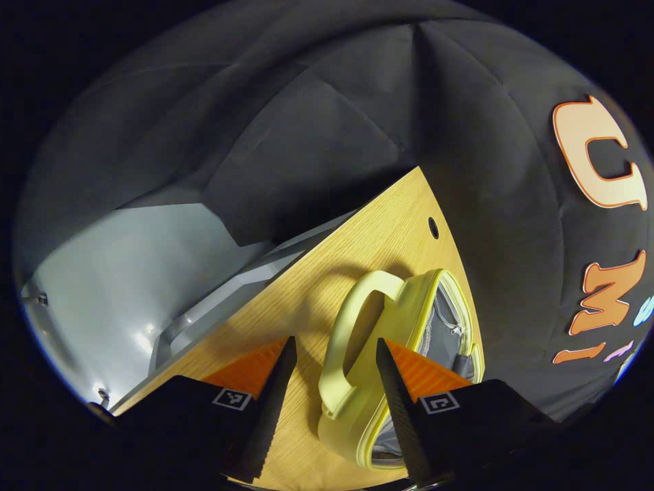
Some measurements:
Checking the surface at (x=173, y=219) against the surface at (x=364, y=255), the farther from the camera turns out to be the surface at (x=173, y=219).
The scene depth at the surface at (x=355, y=270) is 233 millimetres.
Depth comparison of the surface at (x=363, y=127) and the surface at (x=326, y=284): the farther is the surface at (x=363, y=127).
A straight line from the surface at (x=364, y=255) to the surface at (x=363, y=127) would be 429 millimetres long.
